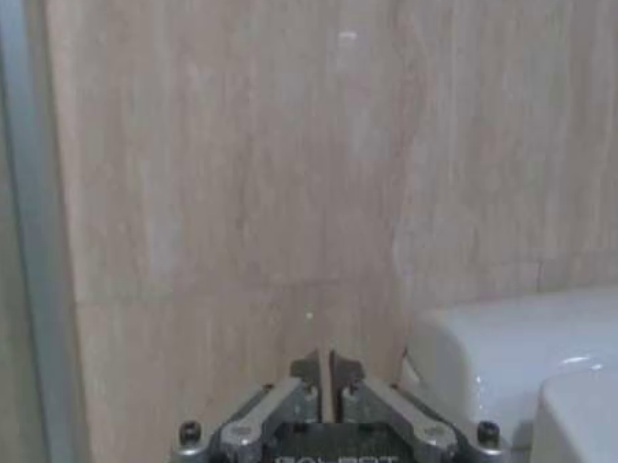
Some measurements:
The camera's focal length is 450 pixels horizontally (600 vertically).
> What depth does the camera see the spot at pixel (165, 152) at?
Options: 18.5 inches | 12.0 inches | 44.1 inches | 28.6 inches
18.5 inches
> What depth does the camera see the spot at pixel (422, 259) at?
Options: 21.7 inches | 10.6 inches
21.7 inches
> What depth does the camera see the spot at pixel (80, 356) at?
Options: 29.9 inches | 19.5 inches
19.5 inches
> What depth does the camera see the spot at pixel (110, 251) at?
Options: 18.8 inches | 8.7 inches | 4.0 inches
18.8 inches
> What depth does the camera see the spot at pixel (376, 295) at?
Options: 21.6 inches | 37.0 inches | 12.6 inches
21.6 inches
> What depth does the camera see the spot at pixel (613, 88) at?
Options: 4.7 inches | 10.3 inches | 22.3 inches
22.3 inches
